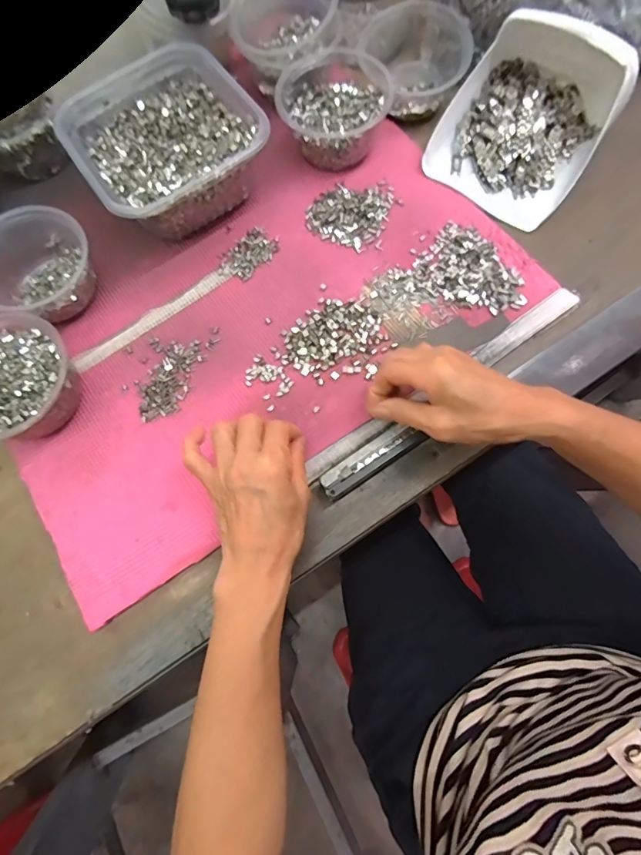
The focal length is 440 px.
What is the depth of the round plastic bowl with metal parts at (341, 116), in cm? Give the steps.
Edges: (333, 47), (333, 171)
Real span: about 13.2 cm
Span in the image = 171 - 47 = 124 px
Depth = focal length * real span / span in the image = 440 * 13.2 / 124 = 46.8 cm
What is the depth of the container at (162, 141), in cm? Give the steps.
Edges: (95, 194), (247, 93)
Real span: about 18.9 cm
Span in the image = sqrt((247 - 95)^2 + (194 - 93)^2) = 182 px
Depth = focal length * real span / span in the image = 440 * 18.9 / 182 = 45.7 cm
